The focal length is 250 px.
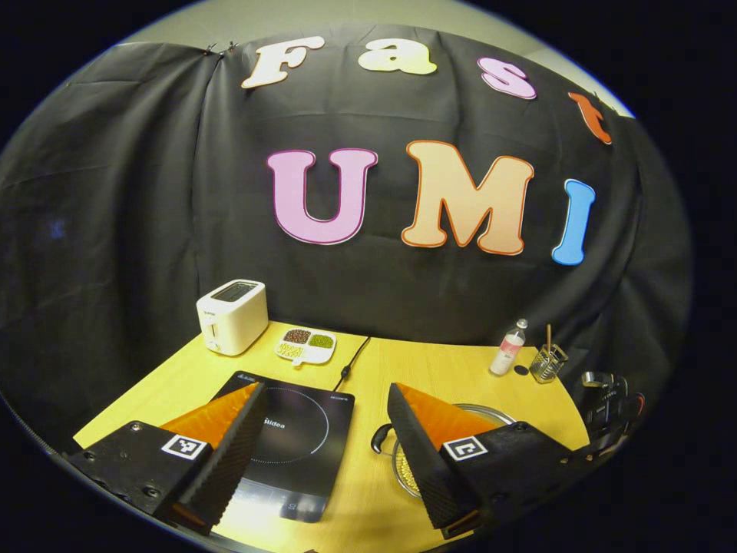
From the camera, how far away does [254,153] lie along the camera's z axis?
0.578 metres

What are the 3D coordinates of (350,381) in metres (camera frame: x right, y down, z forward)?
(-0.036, 0.287, 0.542)

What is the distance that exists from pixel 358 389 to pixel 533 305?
583mm

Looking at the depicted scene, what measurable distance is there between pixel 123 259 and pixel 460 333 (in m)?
1.070

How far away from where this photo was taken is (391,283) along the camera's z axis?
669 mm

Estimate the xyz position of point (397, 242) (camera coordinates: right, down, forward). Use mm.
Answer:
(76, -100, 628)

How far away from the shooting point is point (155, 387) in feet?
1.164

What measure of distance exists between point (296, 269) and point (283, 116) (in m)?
0.528

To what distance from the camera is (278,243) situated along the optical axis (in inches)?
26.19

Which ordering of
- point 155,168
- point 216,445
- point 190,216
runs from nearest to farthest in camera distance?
point 216,445, point 155,168, point 190,216

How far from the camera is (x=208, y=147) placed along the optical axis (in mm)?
577

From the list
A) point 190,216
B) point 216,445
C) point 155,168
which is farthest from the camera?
point 190,216

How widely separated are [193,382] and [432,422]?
0.585 m

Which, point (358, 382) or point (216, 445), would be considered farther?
point (358, 382)

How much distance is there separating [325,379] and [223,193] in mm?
683

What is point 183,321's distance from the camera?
2.269ft

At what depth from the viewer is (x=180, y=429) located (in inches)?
2.50

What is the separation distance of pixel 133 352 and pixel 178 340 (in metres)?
0.197

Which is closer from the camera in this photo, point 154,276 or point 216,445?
point 216,445

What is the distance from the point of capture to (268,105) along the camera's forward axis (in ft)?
1.710

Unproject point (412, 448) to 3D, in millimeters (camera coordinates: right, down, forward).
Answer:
(25, 91, 87)

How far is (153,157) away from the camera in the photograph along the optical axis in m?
0.464
